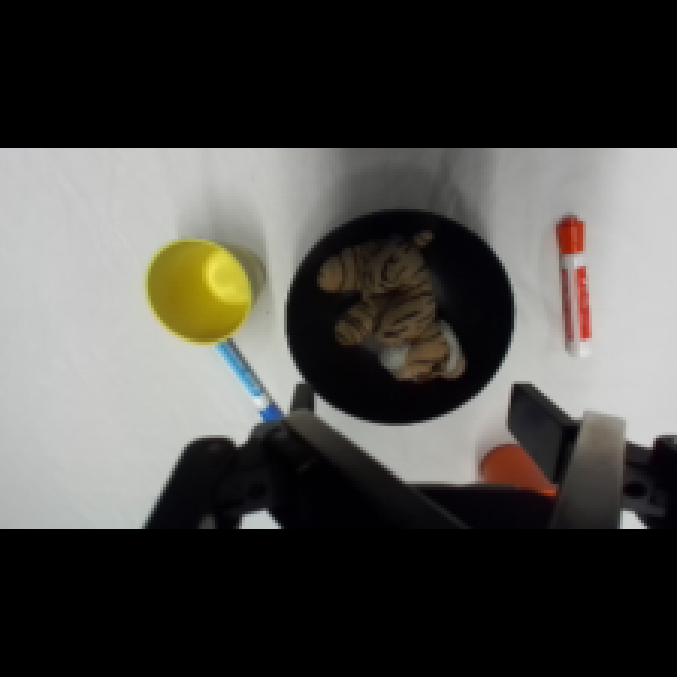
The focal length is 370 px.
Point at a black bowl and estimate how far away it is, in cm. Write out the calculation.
Position in the image: (472, 291)
Opposite edges: (288, 315), (512, 315)
Apparent size = 512 - 288 = 224 px
Real size ≈ 17.4 cm
Depth = focal length × real size / apparent size = 370 × 17.4 / 224 = 28.7 cm
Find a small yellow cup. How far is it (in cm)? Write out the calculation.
Position in the image: (204, 291)
Opposite edges: (146, 278), (252, 304)
Apparent size = √((252 - 146)² + (304 - 278)²) = 109 px
Real size ≈ 9.4 cm
Depth = focal length × real size / apparent size = 370 × 9.4 / 109 = 31.9 cm
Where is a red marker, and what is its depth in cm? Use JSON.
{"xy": [572, 231], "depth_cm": 30.1}
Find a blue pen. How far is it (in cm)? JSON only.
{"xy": [264, 403], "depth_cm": 36.6}
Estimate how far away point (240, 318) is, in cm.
31.3
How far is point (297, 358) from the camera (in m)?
0.30
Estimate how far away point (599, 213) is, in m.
0.31
